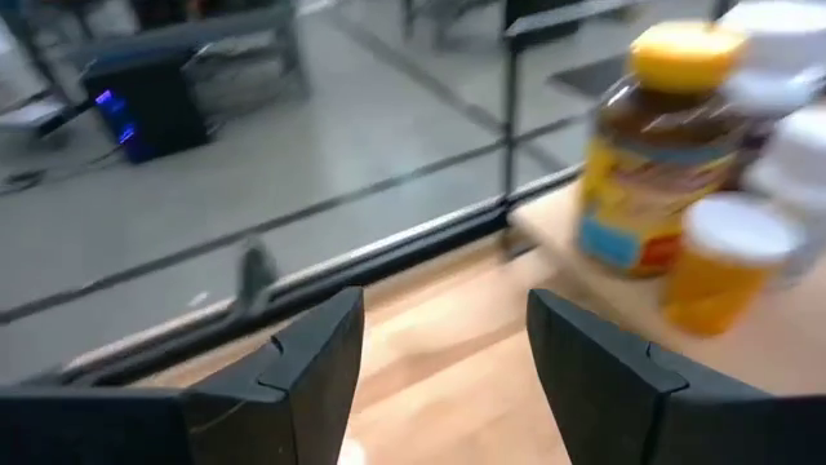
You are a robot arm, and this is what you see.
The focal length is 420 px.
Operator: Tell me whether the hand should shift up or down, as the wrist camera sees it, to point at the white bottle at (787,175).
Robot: up
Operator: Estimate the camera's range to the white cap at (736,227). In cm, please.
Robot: 20
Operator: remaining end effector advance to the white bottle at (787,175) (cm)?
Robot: 11
